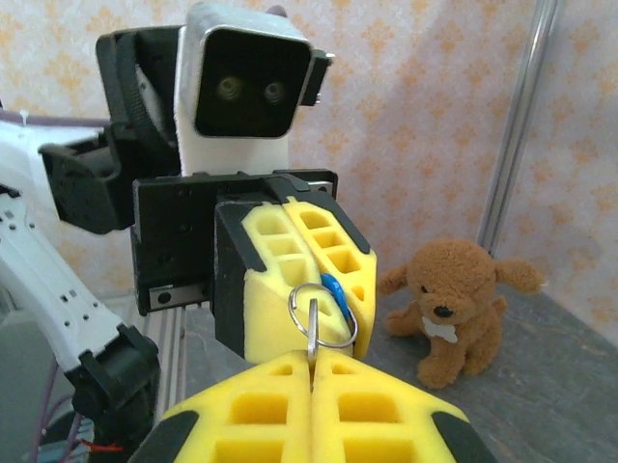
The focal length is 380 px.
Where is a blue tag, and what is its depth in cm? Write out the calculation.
Pixel: (329, 282)
Endpoints: (325, 274), (351, 315)
Size in pixels = √((351 − 325)² + (315 − 274)²) = 49 px
Physical size ≈ 1.6 cm
Depth = focal length × physical size ÷ size in pixels = 380 × 1.6 ÷ 49 = 12.4 cm
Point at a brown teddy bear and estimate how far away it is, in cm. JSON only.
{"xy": [451, 275], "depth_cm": 48.8}
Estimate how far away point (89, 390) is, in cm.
40.3
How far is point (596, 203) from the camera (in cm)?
66.7
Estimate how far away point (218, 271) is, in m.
0.144
